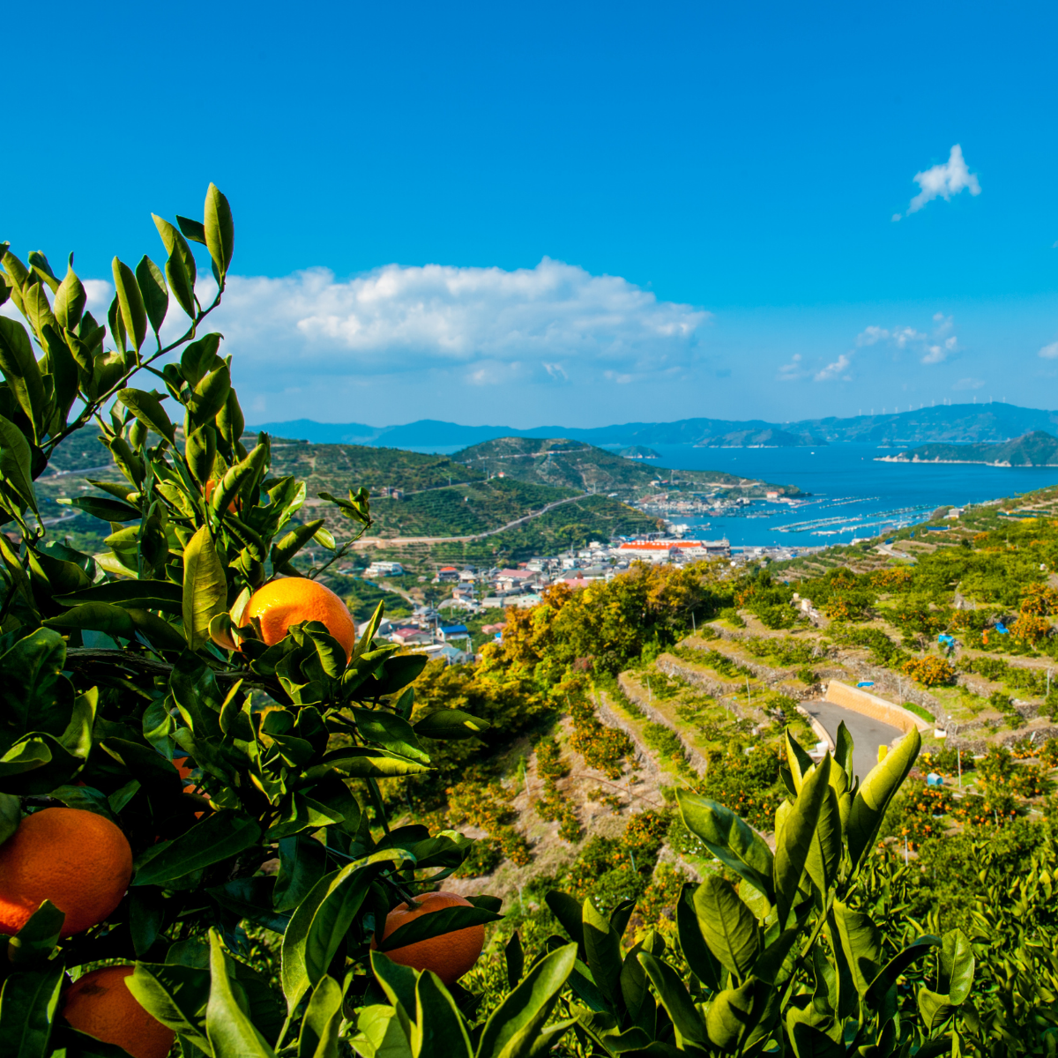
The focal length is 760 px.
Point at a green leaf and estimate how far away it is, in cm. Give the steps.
Position in the image: (800, 835)
Endpoints: (778, 921), (823, 756)
Size in pixels = sqrt((823 - 778)**2 + (921 - 756)**2) = 171 px
True size ~ 8.5 cm
Depth = focal length * true size / size in pixels = 760 * 8.5 / 171 = 37.8 cm
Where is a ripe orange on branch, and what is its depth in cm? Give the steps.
Position in the image: (298, 609)
Endpoints: (248, 602), (353, 620)
Size in pixels = sqrt((353 - 248)**2 + (620 - 602)**2) = 107 px
True size ~ 7.3 cm
Depth = focal length * true size / size in pixels = 760 * 7.3 / 107 = 51.9 cm
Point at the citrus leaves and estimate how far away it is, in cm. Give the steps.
Position in the image: (202, 587)
Endpoints: (197, 649), (204, 525)
Size in pixels = sqrt((204 - 197)**2 + (649 - 525)**2) = 124 px
True size ~ 7.2 cm
Depth = focal length * true size / size in pixels = 760 * 7.2 / 124 = 44.1 cm
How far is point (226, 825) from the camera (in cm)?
40.7
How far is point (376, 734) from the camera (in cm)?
44.2
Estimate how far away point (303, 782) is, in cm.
43.3
